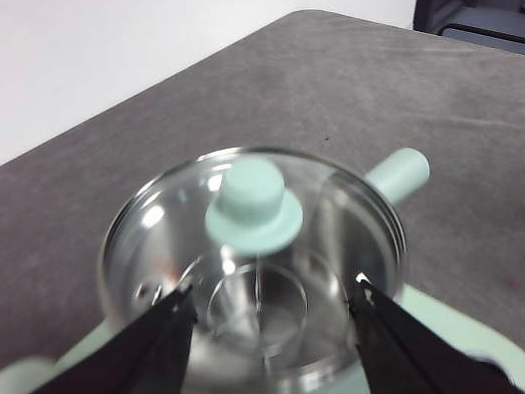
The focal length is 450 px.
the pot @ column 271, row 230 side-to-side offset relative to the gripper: 0.1 cm left
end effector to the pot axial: 8.0 cm
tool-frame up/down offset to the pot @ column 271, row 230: 2.4 cm down
